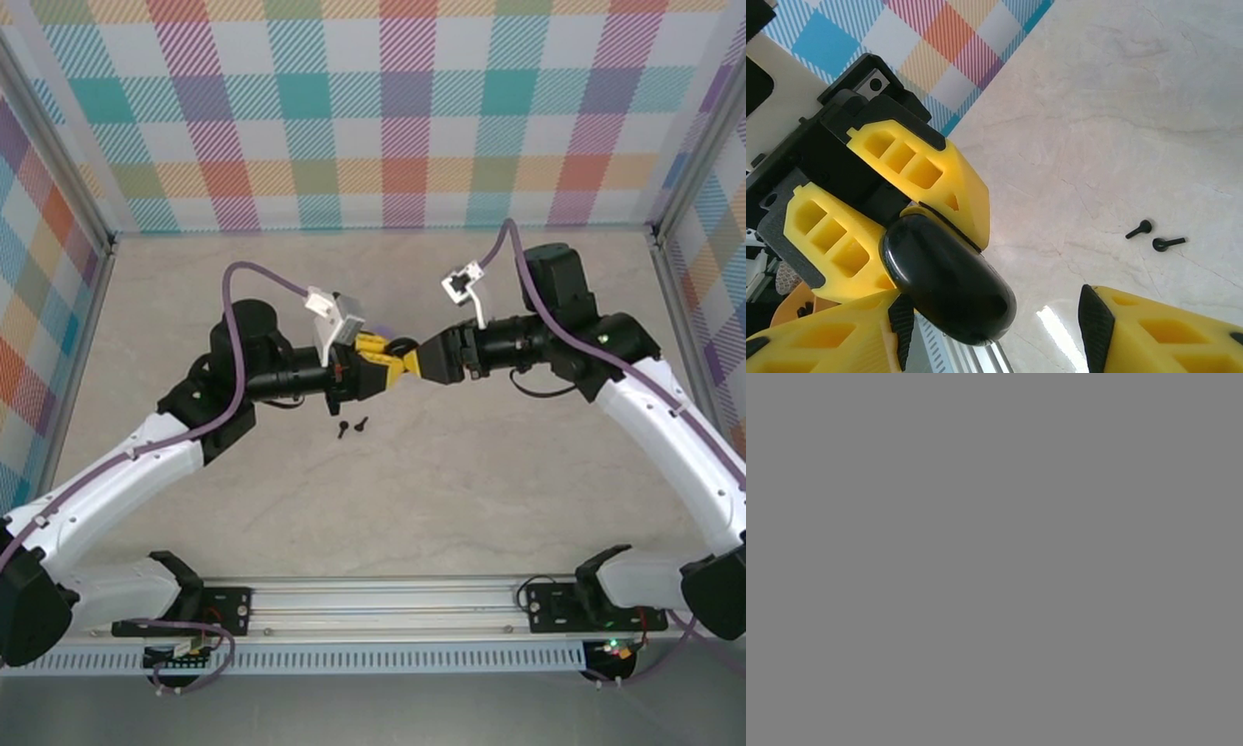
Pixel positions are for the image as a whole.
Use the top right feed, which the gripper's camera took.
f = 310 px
lateral gap to the earbuds located at (x=1139, y=228) (inches): 7 right
required lateral move for the charging case located at (x=947, y=280): left
the earbuds located at (x=1139, y=228) distance to camera (inches): 14
